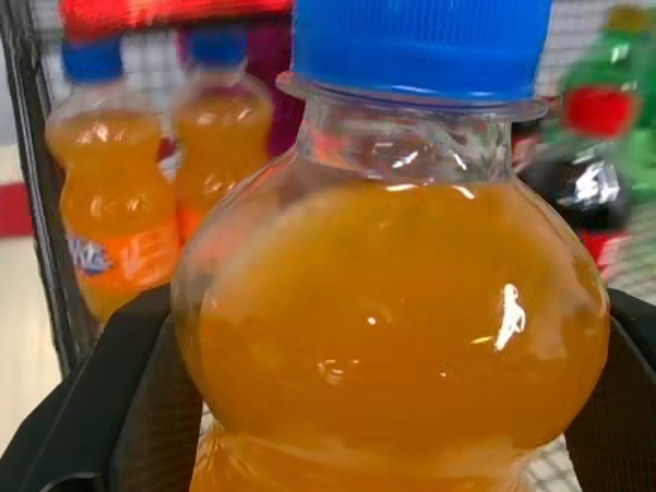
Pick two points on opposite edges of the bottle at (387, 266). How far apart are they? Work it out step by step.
Physical size ≈ 5.3 cm
Edges: (179, 265), (595, 267)
Size in pixels = √((595 - 179)² + (267 - 265)²) = 416 px
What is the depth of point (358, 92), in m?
0.066
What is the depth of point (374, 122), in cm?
6.8
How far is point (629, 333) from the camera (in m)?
0.076
